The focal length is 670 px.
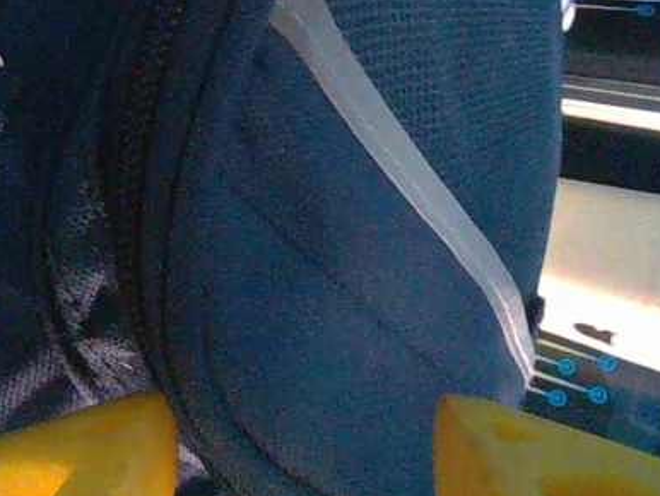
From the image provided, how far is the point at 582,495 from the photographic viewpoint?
75mm

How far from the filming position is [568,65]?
82.2 centimetres

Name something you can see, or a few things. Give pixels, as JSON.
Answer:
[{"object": "bag pocket", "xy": [347, 289]}]

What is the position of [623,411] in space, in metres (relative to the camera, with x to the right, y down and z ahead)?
(0.320, 0.177, 0.761)

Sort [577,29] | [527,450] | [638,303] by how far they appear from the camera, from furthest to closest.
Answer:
[577,29]
[638,303]
[527,450]

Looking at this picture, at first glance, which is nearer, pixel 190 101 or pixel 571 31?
pixel 190 101

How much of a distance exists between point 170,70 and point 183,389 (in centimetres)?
4.3

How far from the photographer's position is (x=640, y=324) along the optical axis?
57.7 cm

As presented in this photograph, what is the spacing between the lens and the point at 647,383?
760mm

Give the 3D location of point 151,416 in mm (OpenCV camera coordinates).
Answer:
(-22, 21, 83)

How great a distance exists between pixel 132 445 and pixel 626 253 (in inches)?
22.80

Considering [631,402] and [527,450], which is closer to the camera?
[527,450]

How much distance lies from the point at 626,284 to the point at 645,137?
1.096ft

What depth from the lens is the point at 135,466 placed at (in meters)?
0.075

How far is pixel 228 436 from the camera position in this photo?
100 mm

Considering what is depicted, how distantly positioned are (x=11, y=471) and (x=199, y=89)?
48 mm

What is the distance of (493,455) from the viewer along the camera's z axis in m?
0.075

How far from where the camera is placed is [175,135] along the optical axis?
0.082 meters
